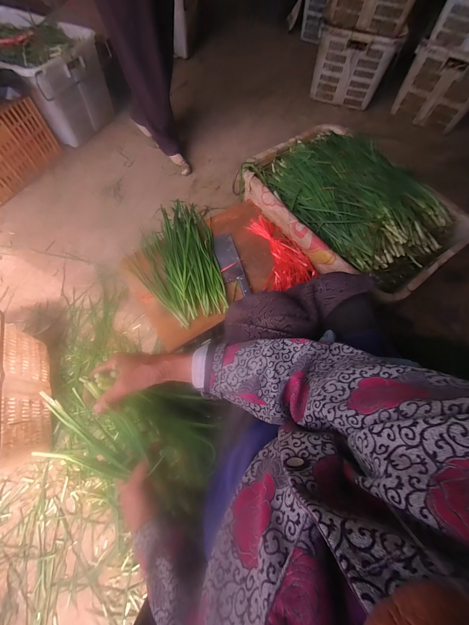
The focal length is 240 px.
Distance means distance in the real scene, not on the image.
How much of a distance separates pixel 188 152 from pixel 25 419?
157.2 cm

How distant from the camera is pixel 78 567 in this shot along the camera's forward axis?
71.7 centimetres

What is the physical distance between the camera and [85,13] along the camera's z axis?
4.786 feet

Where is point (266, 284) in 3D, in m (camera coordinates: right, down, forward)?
(0.097, -0.087, 0.748)

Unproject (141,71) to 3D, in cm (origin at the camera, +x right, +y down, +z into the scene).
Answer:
(-38.8, -100.2, 101.7)

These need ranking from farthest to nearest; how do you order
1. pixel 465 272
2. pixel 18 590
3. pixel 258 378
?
1. pixel 465 272
2. pixel 18 590
3. pixel 258 378

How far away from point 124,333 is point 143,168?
1.02m

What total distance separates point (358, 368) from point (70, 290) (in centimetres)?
121.0

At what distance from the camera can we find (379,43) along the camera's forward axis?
4.886 feet

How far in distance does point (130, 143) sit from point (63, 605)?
6.780 feet

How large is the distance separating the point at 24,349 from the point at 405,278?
131.9cm

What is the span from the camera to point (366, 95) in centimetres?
174.6

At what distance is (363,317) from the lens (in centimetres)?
51.2

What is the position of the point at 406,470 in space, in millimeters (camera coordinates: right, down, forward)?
(126, 115, 179)

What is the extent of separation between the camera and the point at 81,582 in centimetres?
70.3

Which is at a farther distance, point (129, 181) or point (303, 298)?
point (129, 181)

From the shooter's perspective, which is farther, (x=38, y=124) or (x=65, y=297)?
(x=38, y=124)

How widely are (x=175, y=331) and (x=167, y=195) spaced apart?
1.01 m

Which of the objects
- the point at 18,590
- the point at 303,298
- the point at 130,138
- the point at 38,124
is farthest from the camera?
the point at 130,138

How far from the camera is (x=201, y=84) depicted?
71.32 inches

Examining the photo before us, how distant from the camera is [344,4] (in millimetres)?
1390

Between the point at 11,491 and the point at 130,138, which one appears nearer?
the point at 11,491

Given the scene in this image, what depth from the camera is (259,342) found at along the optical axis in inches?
16.35
